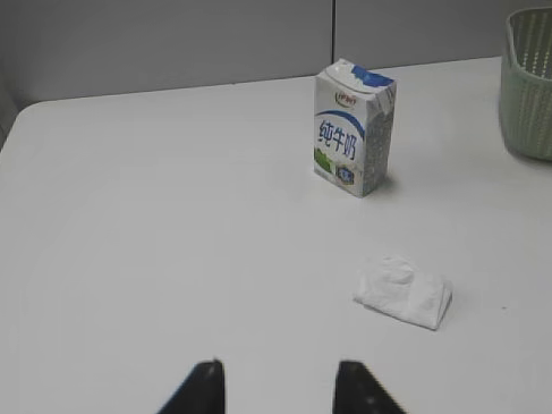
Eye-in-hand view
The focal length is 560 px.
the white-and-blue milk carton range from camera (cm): 46.4
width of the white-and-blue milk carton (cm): 6.7
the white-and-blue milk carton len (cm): 10.9
